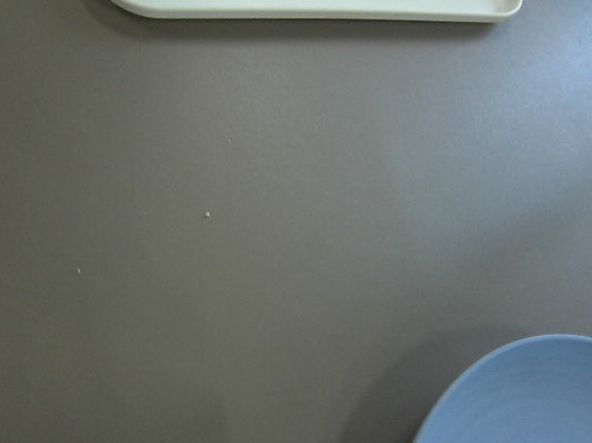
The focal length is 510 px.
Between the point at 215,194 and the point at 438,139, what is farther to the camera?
the point at 438,139

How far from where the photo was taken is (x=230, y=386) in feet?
0.757

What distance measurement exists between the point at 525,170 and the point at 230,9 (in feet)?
0.703

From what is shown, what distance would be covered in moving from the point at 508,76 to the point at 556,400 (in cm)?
22.4

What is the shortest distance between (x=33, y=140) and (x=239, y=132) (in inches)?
4.05

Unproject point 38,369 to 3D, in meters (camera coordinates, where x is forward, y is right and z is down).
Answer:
(0.211, -0.108, 0.062)

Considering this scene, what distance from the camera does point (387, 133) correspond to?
12.40 inches

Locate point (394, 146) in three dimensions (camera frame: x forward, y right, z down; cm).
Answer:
(31.3, 6.0, -4.6)

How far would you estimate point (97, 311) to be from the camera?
226 mm

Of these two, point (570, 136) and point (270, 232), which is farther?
point (570, 136)

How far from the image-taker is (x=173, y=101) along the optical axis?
10.99 inches

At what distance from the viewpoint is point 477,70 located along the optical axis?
1.185 ft

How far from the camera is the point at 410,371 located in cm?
26.0

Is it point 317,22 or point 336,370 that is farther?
point 317,22

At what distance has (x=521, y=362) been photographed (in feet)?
0.846

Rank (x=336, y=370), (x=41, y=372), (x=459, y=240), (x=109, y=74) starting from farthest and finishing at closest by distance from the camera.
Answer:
1. (x=459, y=240)
2. (x=109, y=74)
3. (x=336, y=370)
4. (x=41, y=372)

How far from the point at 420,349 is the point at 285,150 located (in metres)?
0.131

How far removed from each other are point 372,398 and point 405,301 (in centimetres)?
5.6

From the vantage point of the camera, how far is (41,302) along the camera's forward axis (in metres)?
0.221

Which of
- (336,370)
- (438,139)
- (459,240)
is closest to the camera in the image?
(336,370)

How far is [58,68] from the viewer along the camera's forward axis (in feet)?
0.873

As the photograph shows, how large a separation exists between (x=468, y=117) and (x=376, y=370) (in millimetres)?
184

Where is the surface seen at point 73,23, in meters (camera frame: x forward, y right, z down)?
(0.279, -0.120, -0.107)
